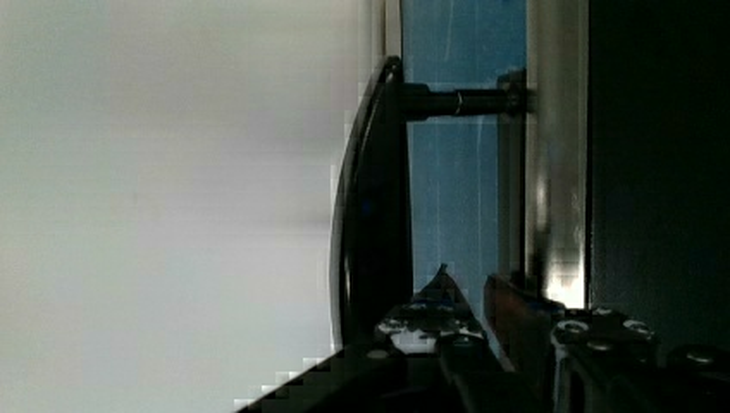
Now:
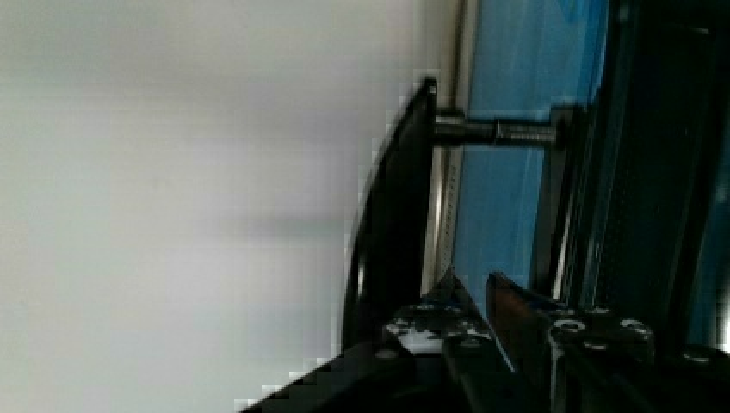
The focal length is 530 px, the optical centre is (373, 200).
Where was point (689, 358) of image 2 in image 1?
on the gripper
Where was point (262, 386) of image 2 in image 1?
hidden
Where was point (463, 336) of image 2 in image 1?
on the gripper
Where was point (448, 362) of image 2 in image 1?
on the gripper
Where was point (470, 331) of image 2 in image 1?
on the gripper
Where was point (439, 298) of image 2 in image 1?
on the gripper
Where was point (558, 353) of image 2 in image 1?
on the gripper
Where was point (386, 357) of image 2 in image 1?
on the gripper
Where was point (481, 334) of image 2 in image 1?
on the gripper
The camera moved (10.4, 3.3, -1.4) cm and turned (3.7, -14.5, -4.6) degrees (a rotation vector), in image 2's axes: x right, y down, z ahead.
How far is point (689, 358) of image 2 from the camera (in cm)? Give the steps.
In image 1: it moves with the camera, so can't triangulate
Depth ≈ 10.6 cm
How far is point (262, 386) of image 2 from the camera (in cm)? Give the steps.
In image 1: hidden, so can't triangulate
Depth ≈ 41.7 cm
